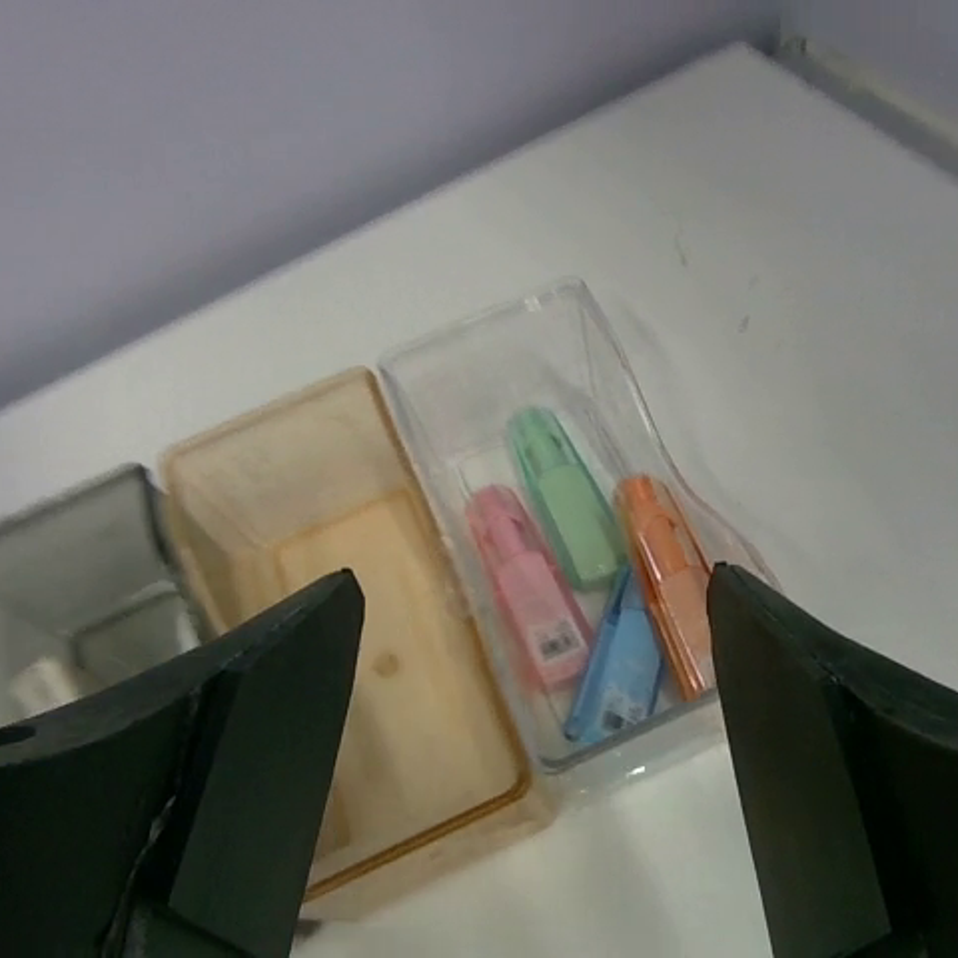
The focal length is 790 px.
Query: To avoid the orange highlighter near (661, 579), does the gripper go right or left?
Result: left
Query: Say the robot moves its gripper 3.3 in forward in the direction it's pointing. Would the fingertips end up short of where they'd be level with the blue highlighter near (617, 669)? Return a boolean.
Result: false
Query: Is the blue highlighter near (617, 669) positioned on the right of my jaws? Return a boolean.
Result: true
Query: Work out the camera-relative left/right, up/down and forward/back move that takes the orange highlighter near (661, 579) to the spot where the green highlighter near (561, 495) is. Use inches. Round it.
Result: 1 left, 1 up, 2 forward
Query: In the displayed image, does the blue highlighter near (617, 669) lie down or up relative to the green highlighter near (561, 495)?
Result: down
